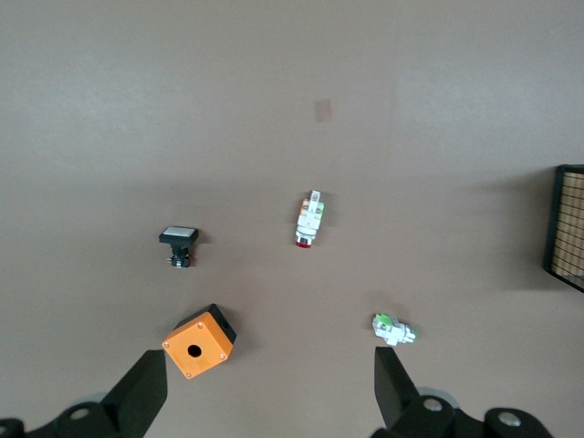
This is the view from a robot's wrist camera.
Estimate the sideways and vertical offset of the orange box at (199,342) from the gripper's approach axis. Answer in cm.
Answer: left by 13.2 centimetres / down by 14.7 centimetres
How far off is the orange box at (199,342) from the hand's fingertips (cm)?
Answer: ~40.0 centimetres
